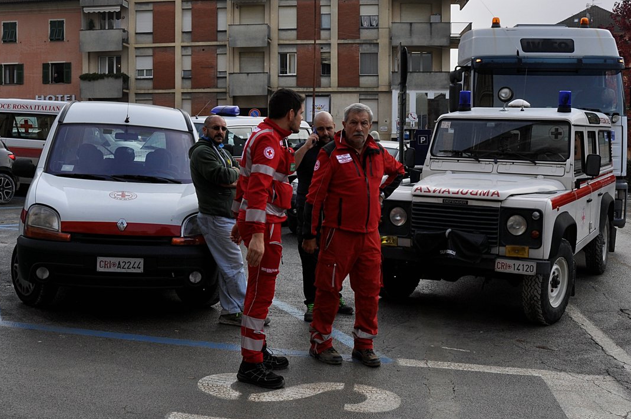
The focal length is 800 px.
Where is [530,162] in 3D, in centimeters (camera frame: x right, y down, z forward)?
(229, -50, 852)

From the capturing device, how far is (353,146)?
598 cm

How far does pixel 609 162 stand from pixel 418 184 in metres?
3.81

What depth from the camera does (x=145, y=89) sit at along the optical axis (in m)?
51.2

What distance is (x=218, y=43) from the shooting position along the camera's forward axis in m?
50.3

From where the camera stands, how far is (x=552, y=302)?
7524 mm

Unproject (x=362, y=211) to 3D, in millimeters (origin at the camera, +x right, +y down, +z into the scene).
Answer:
(340, 12, 5846)

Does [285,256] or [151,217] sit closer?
[151,217]

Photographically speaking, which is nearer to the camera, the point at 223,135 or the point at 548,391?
the point at 548,391

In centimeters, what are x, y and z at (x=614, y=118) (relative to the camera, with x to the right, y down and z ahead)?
(465, -141, 1237)

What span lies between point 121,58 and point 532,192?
1855 inches

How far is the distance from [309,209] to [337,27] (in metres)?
43.9

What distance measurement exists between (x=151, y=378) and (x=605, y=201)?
690 centimetres

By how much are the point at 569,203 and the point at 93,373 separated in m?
4.75

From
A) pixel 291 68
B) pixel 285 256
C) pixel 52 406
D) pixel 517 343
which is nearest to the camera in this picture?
pixel 52 406

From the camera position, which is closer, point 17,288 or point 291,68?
point 17,288

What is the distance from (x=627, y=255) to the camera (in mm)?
12456

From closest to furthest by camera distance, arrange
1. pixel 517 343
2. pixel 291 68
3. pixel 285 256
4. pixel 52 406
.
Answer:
pixel 52 406, pixel 517 343, pixel 285 256, pixel 291 68

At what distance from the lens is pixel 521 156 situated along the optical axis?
8.60 meters

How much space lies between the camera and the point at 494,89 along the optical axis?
42.3 ft

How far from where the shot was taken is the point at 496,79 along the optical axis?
1289 centimetres

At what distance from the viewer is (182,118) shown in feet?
28.8

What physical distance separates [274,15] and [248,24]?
1.83m
